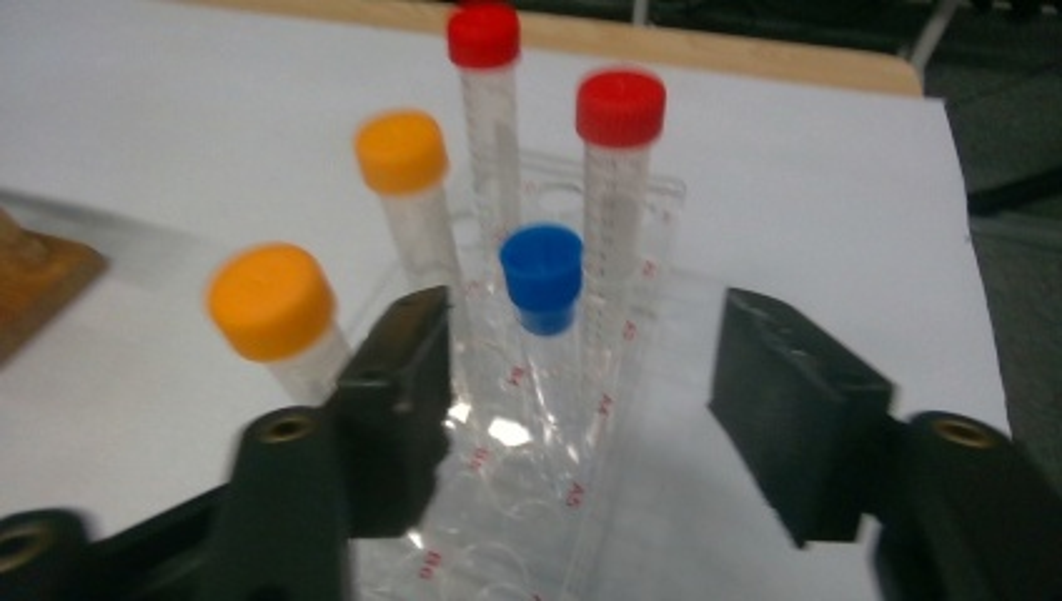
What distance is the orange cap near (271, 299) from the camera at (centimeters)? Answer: 9.5 centimeters
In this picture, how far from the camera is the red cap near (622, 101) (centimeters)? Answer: 12.1 centimeters
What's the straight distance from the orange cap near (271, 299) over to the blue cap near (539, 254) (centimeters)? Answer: 4.9 centimeters
